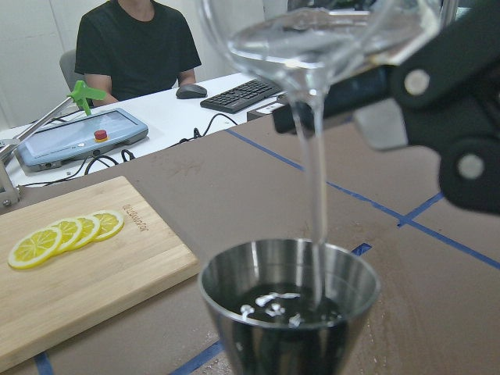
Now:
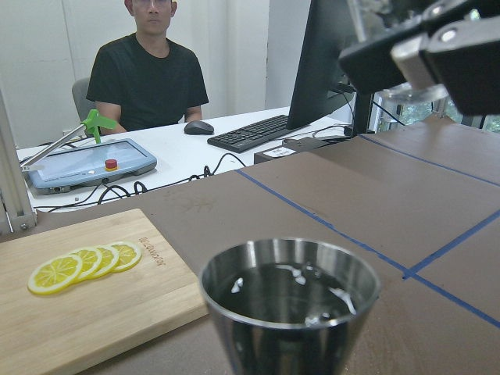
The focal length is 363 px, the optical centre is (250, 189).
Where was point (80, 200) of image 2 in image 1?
[72, 174]
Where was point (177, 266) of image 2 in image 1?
[160, 230]
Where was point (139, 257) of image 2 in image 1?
[121, 224]
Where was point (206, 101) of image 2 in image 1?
[199, 63]
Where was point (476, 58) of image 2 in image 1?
moved
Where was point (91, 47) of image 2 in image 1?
[76, 17]
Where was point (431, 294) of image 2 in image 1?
[428, 240]
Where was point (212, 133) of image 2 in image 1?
[205, 95]
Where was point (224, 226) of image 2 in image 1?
[212, 187]
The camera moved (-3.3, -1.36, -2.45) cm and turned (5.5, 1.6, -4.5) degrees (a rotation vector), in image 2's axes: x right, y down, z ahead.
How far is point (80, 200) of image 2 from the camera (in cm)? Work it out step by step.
In image 1: (72, 174)
Lens distortion: small
Corrected for the turn = (72, 174) rotated by (-5.5, -1.6, 4.5) degrees = (60, 194)
Parallax in x = 60 - 80 = -20 px
Pixels from centre = 60 - 250 = -190 px
Depth = (focal length * move right - pixels from centre * move ahead) / parallax = (363 * (-3.3) - (-190) * (-2.45)) / (-20) = (-1197.9 - 465.5) / (-20) = -1663.4 / (-20) = 83.2 cm
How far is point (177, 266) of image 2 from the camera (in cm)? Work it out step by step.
In image 1: (160, 230)
Lens distortion: small
Corrected for the turn = (160, 230) rotated by (-5.5, -1.6, 4.5) degrees = (143, 258)
Parallax in x = 143 - 177 = -34 px
Pixels from centre = 143 - 250 = -107 px
Depth = (focal length * move right - pixels from centre * move ahead) / parallax = (363 * (-3.3) - (-107) * (-2.45)) / (-34) = (-1197.9 - 262.15) / (-34) = -1460.05 / (-34) = 42.9 cm
